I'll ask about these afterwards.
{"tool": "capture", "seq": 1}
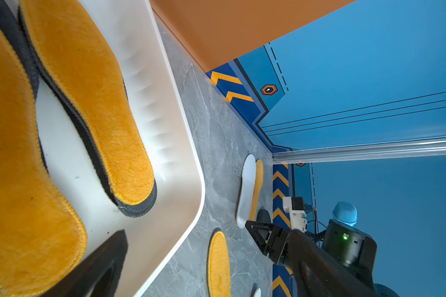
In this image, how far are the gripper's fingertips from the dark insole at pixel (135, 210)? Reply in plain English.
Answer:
Roughly 15.1 cm.
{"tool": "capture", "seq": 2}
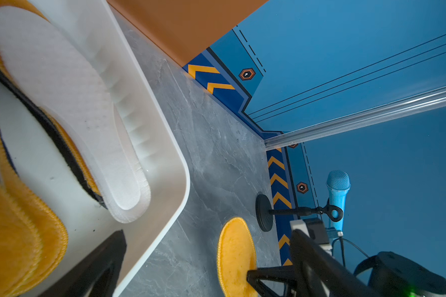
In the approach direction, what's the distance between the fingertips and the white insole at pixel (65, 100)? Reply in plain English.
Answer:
About 11.8 cm.
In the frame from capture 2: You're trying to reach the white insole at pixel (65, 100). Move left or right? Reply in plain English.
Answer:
Left, as far as I can tell.
